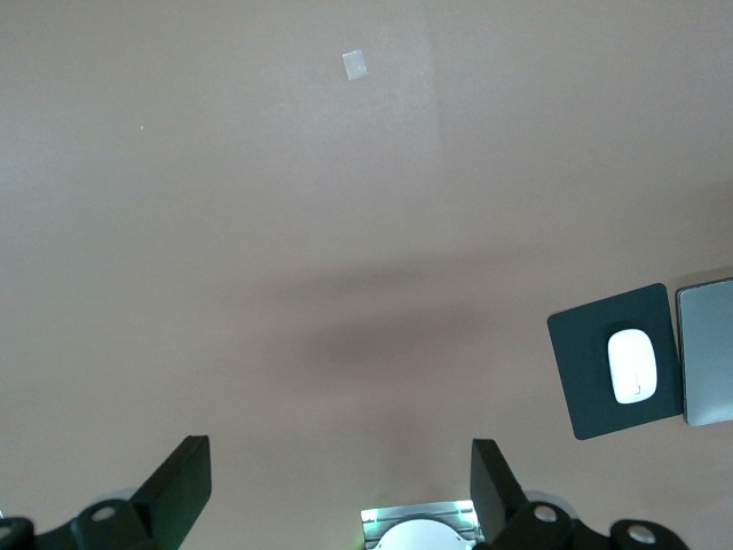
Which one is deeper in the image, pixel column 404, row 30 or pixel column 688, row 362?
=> pixel column 688, row 362
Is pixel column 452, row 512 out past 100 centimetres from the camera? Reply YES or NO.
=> NO
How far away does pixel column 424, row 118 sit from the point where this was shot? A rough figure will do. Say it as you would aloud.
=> fifty-four centimetres
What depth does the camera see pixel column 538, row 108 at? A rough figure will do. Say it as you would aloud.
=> fifty-four centimetres
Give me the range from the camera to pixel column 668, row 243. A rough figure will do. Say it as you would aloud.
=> fifty-seven centimetres
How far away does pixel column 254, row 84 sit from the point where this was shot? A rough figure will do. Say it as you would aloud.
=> fifty-four centimetres
